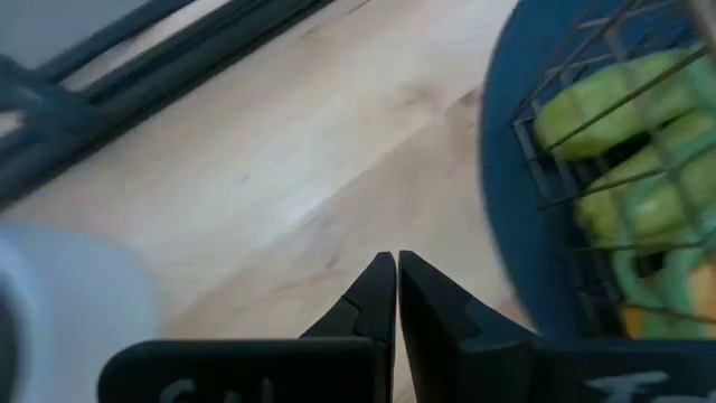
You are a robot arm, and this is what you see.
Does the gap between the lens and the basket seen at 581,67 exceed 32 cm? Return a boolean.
False
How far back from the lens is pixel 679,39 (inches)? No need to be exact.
About 9 in.
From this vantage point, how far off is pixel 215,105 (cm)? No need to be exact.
About 20 cm.
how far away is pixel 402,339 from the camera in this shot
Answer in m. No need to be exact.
About 0.19 m.
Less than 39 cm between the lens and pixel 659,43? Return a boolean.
True
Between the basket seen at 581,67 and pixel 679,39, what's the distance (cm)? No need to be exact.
About 8 cm.
